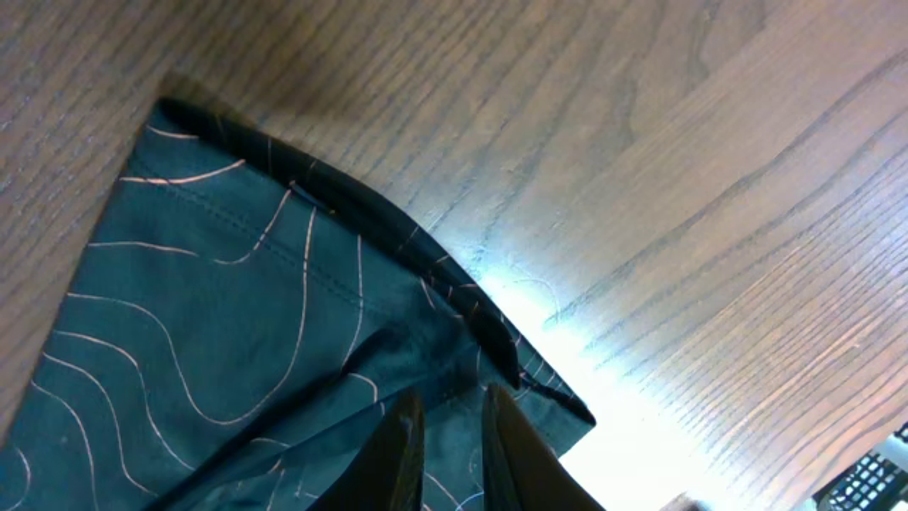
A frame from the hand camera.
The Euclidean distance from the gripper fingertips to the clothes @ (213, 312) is 10.4 centimeters.
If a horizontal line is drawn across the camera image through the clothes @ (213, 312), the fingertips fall below it.
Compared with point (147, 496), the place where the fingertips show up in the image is higher.
